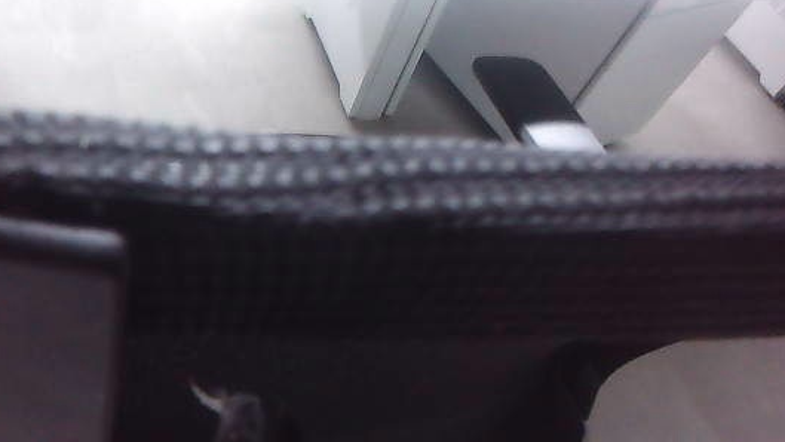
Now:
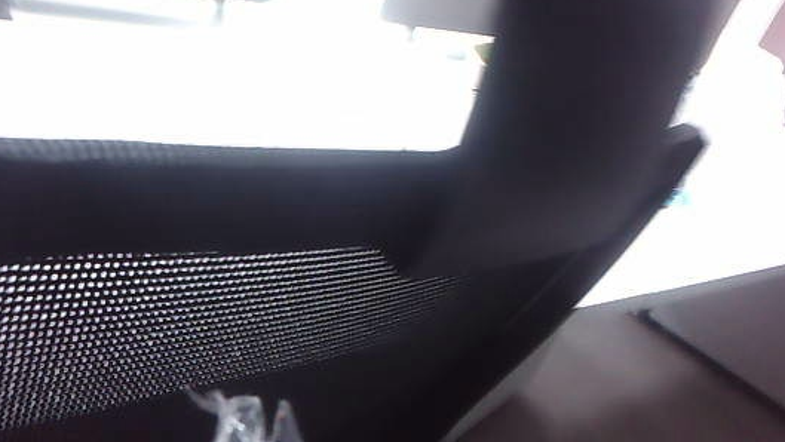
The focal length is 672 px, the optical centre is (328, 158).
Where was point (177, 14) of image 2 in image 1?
out of view
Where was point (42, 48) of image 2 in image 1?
out of view
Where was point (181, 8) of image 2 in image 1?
out of view
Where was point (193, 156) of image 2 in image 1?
out of view
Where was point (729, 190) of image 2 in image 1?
out of view
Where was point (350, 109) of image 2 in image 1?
out of view
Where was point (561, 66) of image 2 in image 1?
out of view
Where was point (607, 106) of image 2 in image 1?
out of view
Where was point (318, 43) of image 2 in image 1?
out of view
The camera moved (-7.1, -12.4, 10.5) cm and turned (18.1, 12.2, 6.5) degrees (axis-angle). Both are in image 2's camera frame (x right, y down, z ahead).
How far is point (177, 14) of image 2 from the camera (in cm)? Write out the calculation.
In image 1: out of view, so can't triangulate
Depth by eye ≈ 106.2 cm
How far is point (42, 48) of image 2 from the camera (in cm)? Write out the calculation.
In image 1: out of view, so can't triangulate
Depth by eye ≈ 80.2 cm
